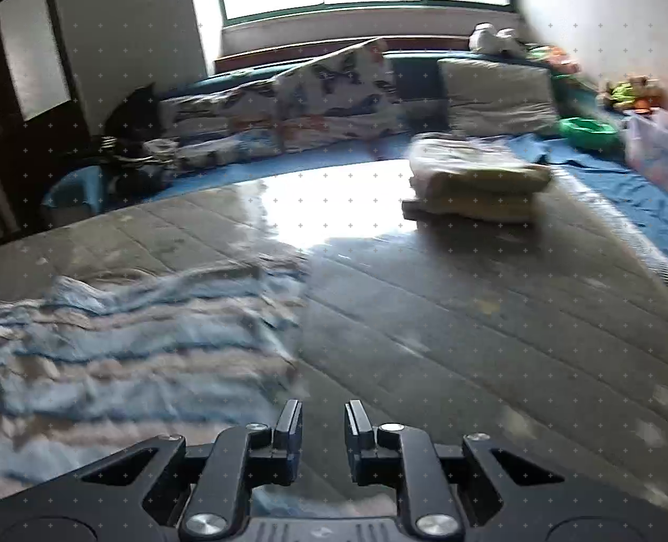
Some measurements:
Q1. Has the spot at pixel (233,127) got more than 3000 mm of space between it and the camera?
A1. No

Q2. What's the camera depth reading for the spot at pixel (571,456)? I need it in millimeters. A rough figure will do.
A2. 182 mm

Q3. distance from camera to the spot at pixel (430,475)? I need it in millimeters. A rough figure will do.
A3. 68 mm

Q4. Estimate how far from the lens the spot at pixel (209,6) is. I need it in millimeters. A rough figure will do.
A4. 1892 mm

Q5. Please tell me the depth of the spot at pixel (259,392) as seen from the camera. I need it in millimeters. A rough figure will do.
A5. 242 mm

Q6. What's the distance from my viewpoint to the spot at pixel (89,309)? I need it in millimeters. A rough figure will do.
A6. 351 mm

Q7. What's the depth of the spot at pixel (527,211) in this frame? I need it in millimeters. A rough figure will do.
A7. 381 mm

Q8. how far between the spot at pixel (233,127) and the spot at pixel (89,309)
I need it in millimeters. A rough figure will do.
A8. 1534 mm

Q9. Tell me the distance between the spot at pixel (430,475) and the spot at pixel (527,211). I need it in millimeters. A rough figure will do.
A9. 379 mm

